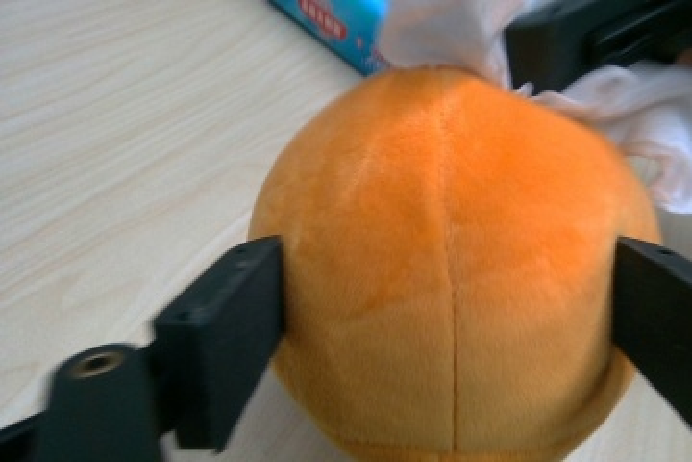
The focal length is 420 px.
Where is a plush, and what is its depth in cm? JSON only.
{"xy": [448, 205], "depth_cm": 7.8}
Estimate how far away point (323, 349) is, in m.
0.083
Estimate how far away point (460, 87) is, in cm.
8.9
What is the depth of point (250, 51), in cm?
29.6
